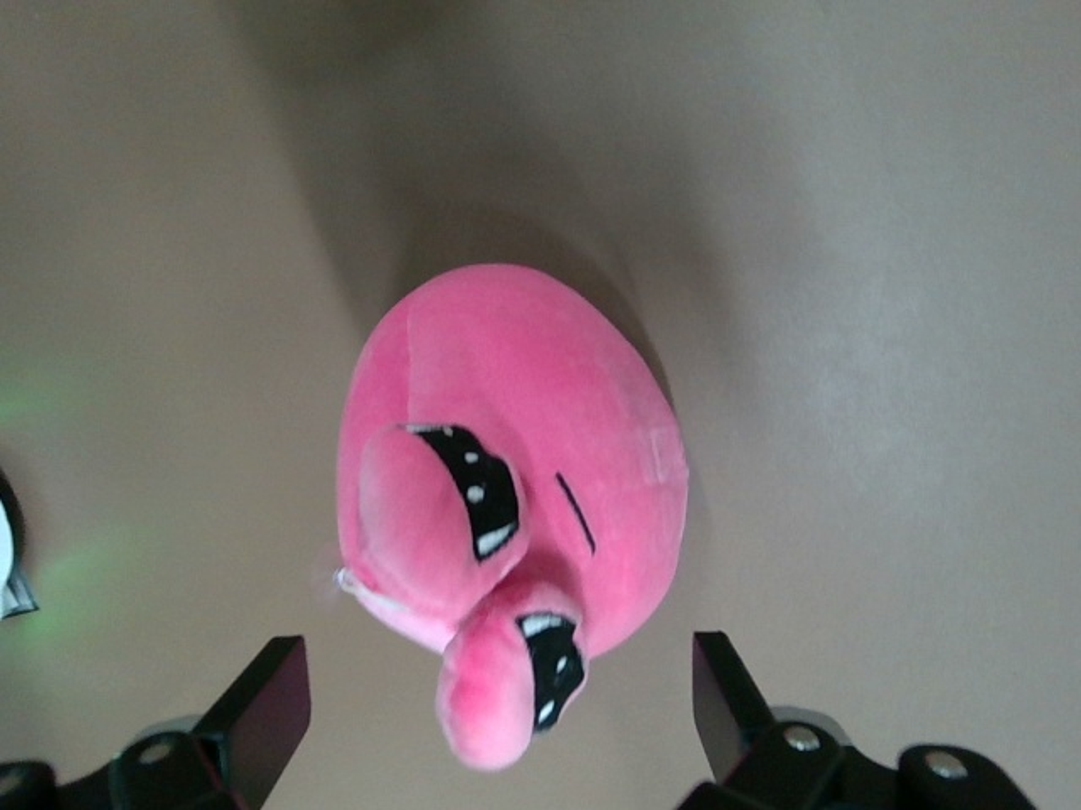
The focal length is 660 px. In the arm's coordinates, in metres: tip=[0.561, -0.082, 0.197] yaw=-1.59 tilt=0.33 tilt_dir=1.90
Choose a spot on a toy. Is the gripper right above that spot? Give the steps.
Toy: at (512, 464)
Going straight down, the gripper lands at: (579, 524)
Error right in the image ~ -0.020 m
Error up in the image ~ 0.027 m
Image right, in the arm's axes = (cos(yaw), sin(yaw)) = (cos(-1.59), sin(-1.59)) = (-0.019, -1.000)
Image up, in the arm's axes = (-sin(yaw), cos(yaw)) = (1.000, -0.019)
Move = error right * image right + error up * image up = -0.020 * (-0.019, -1.000) + 0.027 * (1.000, -0.019) = (0.027, 0.019) m
New position = tip + move = (0.561, -0.082) + (0.027, 0.019) = (0.588, -0.063) m
Length of the move = sqrt(0.027**2 + 0.019**2) = 0.033 m
Lined up (within 0.02 m)? 0.033 >= 0.02, so no
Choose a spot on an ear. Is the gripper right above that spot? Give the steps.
Ear: at (512, 674)
Going straight down, the gripper lands at: (579, 524)
Error right in the image ~ -0.007 m
Error up in the image ~ -0.028 m
Image right, in the arm's axes = (cos(yaw), sin(yaw)) = (cos(-1.59), sin(-1.59)) = (-0.019, -1.000)
Image up, in the arm's axes = (-sin(yaw), cos(yaw)) = (1.000, -0.019)
Move = error right * image right + error up * image up = -0.007 * (-0.019, -1.000) + (-0.028) * (1.000, -0.019) = (-0.028, 0.008) m
New position = tip + move = (0.561, -0.082) + (-0.028, 0.008) = (0.533, -0.074) m
Length of the move = sqrt((-0.028)**2 + 0.008**2) = 0.029 m
Lined up (within 0.02 m)? 0.029 >= 0.02, so no
